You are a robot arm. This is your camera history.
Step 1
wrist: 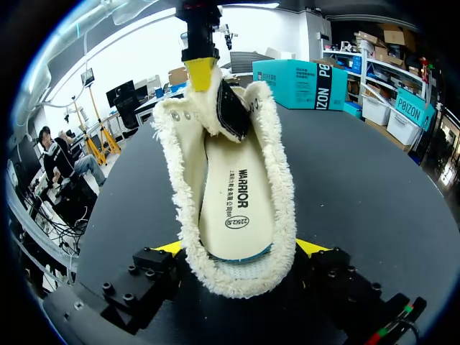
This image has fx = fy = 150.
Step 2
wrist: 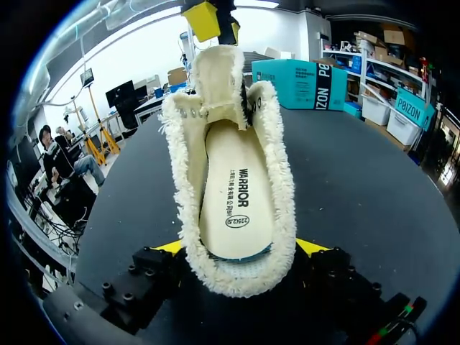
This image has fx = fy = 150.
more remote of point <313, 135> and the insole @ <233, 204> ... Point <313, 135>.
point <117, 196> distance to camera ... 17.1 centimeters.
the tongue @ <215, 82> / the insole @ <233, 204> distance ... 11.4 centimeters.
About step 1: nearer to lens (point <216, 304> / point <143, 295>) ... Point <143, 295>.
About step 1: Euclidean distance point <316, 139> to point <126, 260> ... 32.3 centimeters.
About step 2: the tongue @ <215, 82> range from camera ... 12.0 centimeters.
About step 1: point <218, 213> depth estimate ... 10.6 centimeters.
